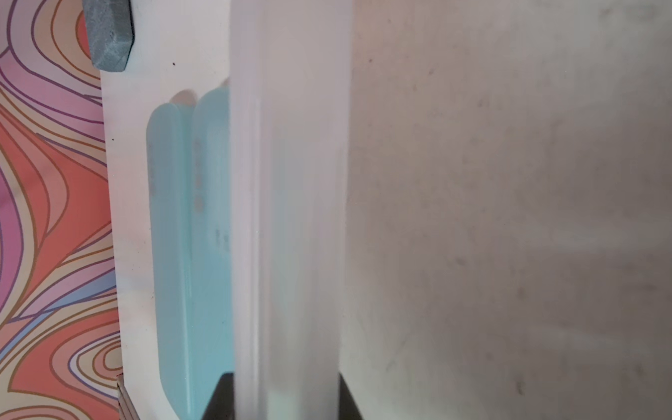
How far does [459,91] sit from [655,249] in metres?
0.051

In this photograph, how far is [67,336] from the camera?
0.476 m

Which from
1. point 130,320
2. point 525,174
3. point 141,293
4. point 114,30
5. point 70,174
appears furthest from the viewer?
point 70,174

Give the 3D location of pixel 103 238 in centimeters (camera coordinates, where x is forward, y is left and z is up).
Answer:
(50.6, 38.6, -4.4)

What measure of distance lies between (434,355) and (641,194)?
0.063m

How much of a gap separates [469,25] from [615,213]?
0.053 metres

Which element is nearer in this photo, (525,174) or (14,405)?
(525,174)

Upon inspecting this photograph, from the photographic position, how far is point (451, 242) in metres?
0.101

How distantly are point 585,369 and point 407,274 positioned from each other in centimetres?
4.5

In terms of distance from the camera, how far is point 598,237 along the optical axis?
80 mm

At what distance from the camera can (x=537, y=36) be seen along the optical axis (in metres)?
0.083

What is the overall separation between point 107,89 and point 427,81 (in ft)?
1.604

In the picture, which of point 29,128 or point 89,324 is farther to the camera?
point 89,324

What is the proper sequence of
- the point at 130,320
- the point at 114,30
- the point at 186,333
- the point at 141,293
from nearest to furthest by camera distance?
the point at 186,333, the point at 114,30, the point at 141,293, the point at 130,320

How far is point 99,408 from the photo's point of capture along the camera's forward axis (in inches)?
20.16

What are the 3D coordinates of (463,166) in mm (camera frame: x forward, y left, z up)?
(97, -34, 11)

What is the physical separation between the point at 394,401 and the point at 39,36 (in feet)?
2.121

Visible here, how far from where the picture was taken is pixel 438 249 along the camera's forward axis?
0.342ft

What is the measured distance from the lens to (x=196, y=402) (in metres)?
0.211

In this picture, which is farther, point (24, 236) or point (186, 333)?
point (24, 236)

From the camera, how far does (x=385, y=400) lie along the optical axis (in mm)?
123

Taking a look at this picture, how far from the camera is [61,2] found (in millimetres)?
460

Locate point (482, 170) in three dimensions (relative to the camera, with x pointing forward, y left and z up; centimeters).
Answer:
(9.3, -3.7, 1.0)
